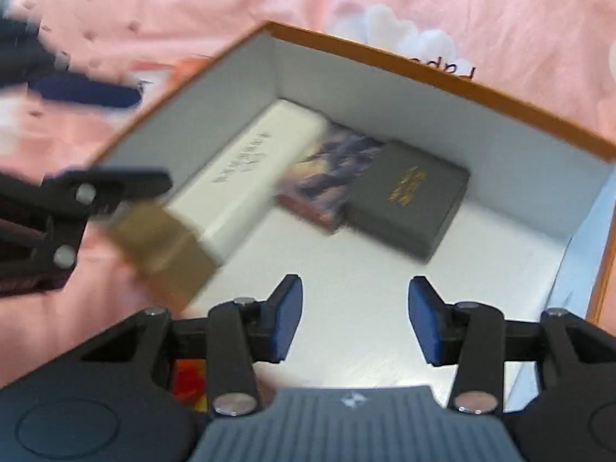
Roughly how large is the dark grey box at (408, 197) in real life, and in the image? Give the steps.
Real size ≈ 7.8 cm
Endpoints: (362, 174), (452, 219)
Apparent size = √((452 − 362)² + (219 − 174)²) = 101 px
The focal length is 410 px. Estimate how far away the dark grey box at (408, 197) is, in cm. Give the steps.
Distance = focal length × real size ÷ apparent size = 410 × 7.8 ÷ 101 = 31.7 cm
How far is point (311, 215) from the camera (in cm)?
32.2
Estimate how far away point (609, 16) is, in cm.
36.7
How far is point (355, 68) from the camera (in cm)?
30.7
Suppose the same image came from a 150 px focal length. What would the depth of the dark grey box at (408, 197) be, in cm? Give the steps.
Distance = focal length × real size ÷ apparent size = 150 × 7.8 ÷ 101 = 11.6 cm
